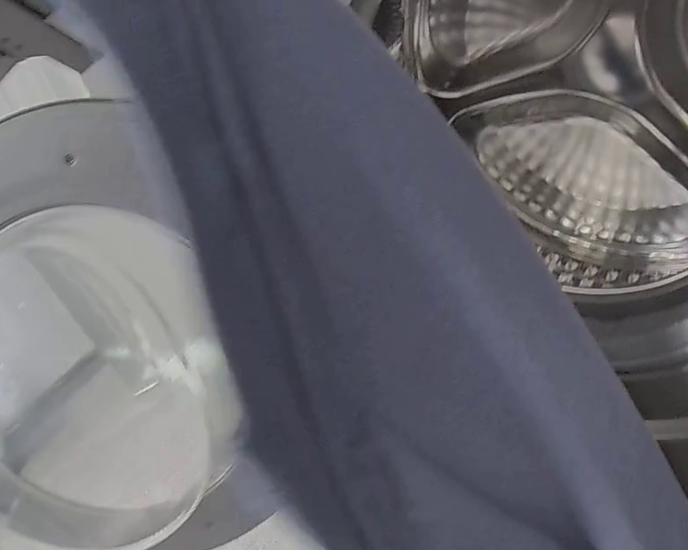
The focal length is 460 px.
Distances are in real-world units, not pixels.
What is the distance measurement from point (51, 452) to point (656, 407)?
53.4cm

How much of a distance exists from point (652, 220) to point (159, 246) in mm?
522

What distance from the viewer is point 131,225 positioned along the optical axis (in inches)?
14.00

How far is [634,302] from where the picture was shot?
1.037 ft

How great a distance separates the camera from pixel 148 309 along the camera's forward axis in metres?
0.369

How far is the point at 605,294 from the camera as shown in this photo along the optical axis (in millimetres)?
338

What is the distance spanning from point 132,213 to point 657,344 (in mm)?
393

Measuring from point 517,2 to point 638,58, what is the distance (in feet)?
0.477

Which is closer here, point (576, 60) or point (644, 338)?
point (644, 338)

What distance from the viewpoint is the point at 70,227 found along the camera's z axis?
1.138 feet

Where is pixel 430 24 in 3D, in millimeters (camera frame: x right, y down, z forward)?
(105, -322, 554)

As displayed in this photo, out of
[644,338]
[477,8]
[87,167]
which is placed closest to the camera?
[644,338]

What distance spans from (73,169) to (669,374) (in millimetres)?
462

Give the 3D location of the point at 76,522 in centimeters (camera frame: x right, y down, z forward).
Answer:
(-27.8, 24.0, 39.0)

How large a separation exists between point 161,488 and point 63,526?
0.116m

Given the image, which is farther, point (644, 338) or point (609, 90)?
point (609, 90)

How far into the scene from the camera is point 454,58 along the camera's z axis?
1.820 feet

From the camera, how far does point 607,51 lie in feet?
1.383

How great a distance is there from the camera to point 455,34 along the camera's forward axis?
0.537m

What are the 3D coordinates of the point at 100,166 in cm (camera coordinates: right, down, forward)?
(-18.8, -8.9, 34.0)

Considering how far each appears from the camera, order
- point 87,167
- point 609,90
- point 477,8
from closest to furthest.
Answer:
point 87,167 → point 609,90 → point 477,8

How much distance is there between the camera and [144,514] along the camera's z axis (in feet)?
1.322

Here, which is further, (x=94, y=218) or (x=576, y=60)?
(x=576, y=60)
